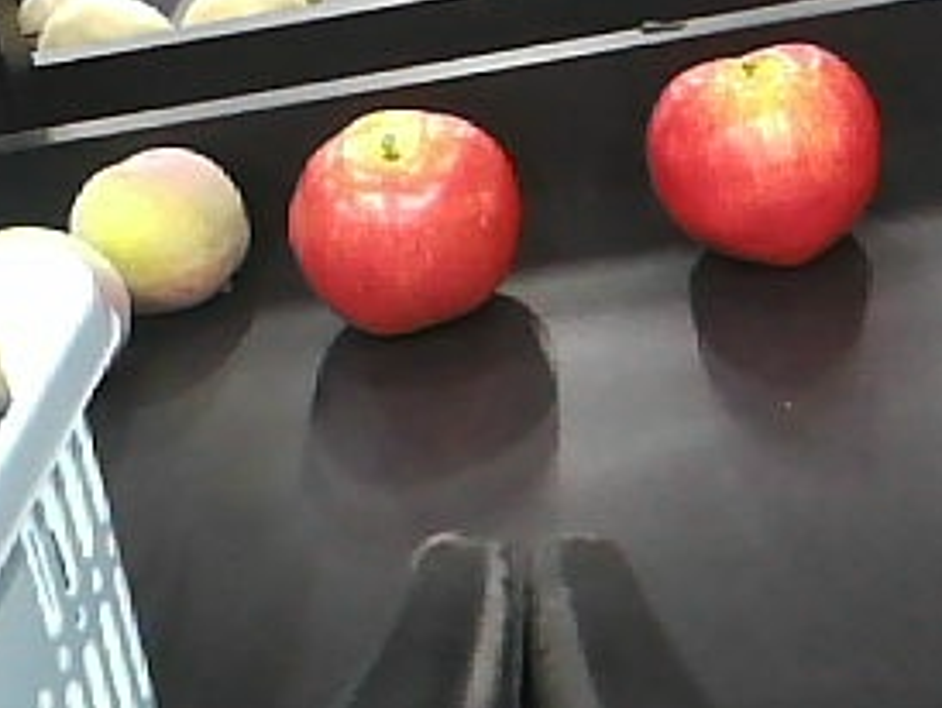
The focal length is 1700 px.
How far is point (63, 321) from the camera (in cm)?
45.0
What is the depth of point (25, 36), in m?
1.004
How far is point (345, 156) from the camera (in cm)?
70.8
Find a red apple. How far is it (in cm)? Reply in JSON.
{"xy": [764, 139], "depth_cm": 68.3}
